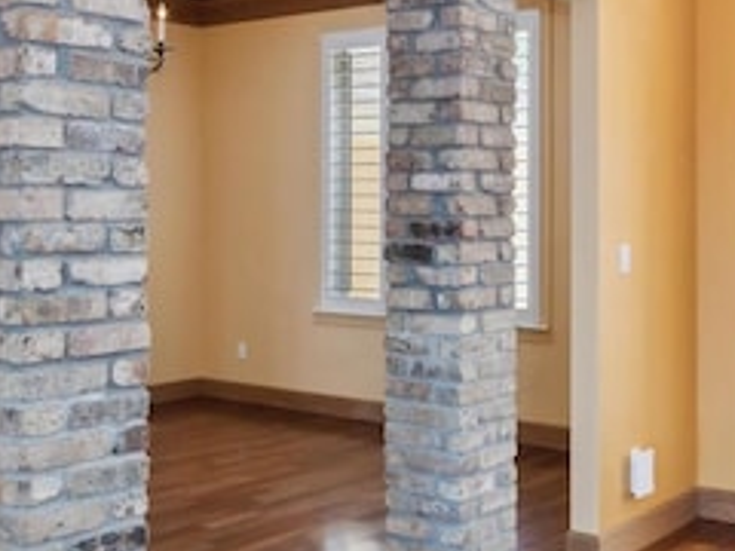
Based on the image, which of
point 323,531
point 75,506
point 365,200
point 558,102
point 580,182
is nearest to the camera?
point 75,506

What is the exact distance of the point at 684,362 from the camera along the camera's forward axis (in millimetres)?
4821

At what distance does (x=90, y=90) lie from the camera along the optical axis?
2493mm

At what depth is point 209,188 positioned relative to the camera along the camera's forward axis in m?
8.68

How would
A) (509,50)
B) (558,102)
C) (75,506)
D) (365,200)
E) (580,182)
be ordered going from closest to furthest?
(75,506) < (509,50) < (580,182) < (558,102) < (365,200)

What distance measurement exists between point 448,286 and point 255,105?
5.01 m

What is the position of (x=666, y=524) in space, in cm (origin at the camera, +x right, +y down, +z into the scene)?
(128, 107, 470)

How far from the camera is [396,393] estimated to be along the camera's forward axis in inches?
146

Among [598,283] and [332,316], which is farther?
[332,316]

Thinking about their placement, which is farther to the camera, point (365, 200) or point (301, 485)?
point (365, 200)

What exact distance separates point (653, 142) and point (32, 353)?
295cm

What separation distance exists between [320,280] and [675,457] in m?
3.63

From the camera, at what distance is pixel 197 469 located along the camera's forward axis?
20.9 feet

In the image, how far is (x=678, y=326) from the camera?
4772 mm

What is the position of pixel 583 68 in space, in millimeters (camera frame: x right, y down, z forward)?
(852, -815, 4275)

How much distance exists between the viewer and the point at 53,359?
247cm

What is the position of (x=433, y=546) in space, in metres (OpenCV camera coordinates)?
(0.22, 0.87, 3.65)

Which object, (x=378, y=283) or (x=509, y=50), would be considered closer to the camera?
(x=509, y=50)

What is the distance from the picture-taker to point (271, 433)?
7.42 m

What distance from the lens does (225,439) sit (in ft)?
23.8

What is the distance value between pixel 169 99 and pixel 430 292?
5.29 metres

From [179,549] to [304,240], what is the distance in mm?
3453

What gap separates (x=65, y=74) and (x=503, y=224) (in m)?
1.67
